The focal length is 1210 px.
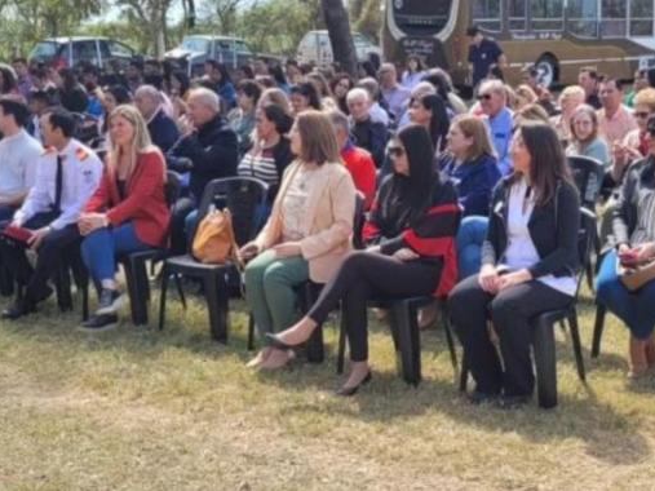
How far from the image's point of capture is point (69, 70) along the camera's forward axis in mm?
16267

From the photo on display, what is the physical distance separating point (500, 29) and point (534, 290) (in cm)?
1869

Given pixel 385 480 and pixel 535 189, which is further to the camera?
pixel 535 189

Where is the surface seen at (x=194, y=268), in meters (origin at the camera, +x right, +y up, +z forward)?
(-0.76, -0.13, 6.87)

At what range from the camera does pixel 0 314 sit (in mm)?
7730

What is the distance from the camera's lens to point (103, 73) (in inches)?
749

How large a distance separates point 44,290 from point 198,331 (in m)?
1.21

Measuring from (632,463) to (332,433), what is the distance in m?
1.27

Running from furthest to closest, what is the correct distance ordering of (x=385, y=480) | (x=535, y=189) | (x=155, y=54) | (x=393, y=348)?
(x=155, y=54) > (x=393, y=348) > (x=535, y=189) > (x=385, y=480)

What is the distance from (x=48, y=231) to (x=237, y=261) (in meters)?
1.36

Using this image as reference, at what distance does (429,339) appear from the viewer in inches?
270

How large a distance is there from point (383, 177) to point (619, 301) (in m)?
1.95

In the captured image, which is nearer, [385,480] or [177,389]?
[385,480]

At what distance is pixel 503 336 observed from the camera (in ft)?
17.9

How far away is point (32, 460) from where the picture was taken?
5031 millimetres

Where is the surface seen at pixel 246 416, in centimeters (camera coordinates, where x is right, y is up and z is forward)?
(-37, -78, 555)

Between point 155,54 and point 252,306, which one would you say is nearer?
point 252,306

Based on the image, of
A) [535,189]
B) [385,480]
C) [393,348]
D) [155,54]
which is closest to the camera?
[385,480]

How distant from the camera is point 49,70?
687 inches

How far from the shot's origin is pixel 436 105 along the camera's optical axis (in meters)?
7.72

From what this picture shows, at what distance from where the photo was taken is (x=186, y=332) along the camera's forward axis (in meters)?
7.13

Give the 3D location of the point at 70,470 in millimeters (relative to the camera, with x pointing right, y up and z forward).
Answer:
(-1039, -911, 4896)

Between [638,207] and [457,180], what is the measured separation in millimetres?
1185
